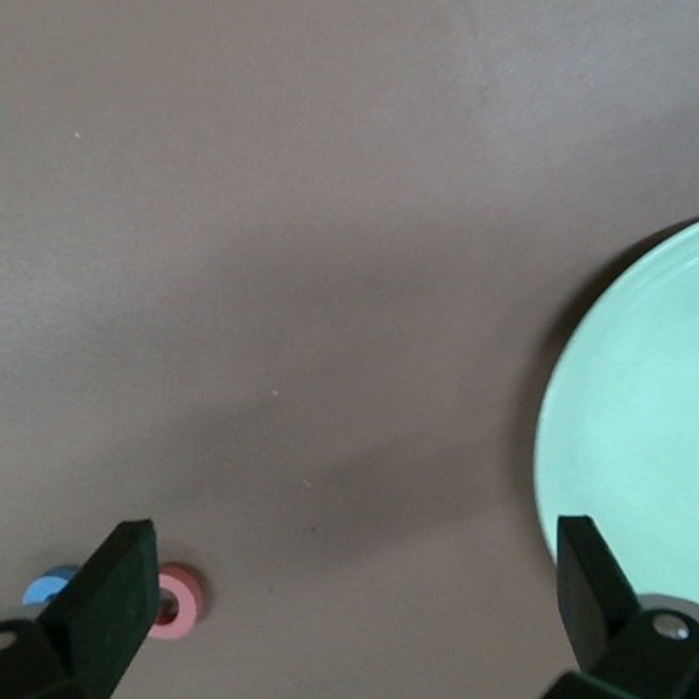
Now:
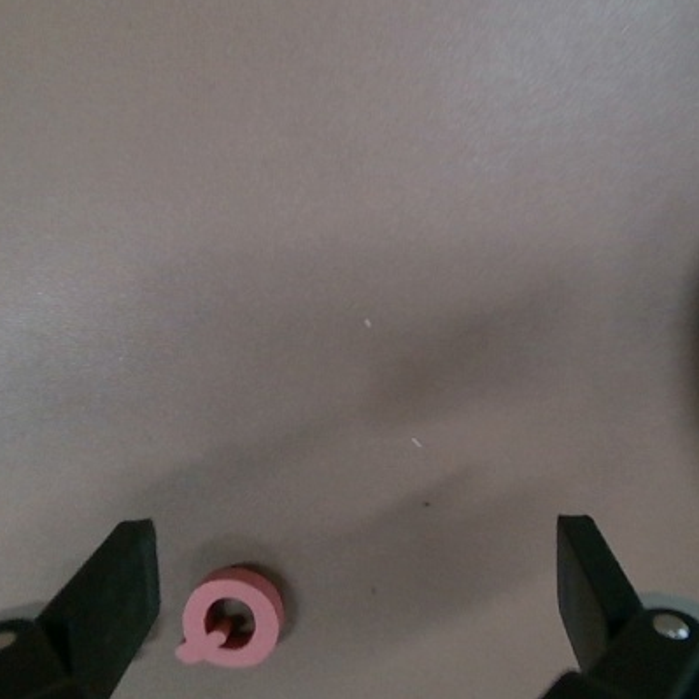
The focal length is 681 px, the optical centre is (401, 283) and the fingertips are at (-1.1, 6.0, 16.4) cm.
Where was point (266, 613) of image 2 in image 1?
[187, 600]
